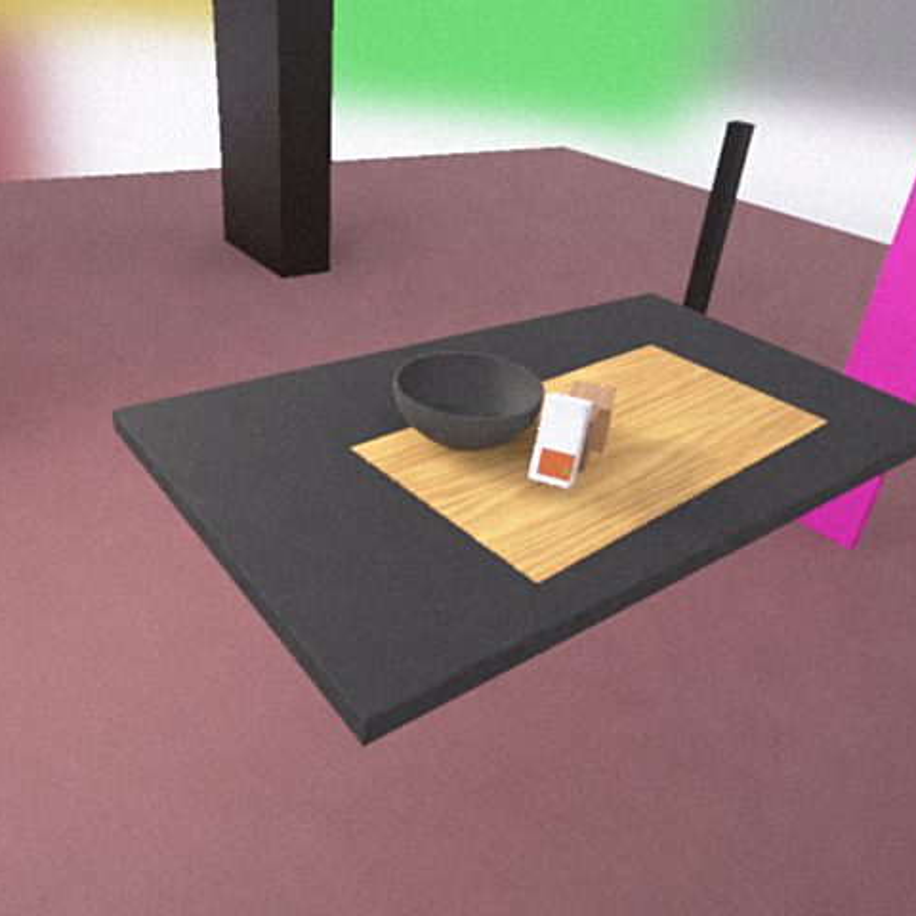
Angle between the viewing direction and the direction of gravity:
59 deg
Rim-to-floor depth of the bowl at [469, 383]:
5.3 cm
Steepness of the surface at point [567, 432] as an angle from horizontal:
69 deg
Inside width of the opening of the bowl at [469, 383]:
16.0 cm
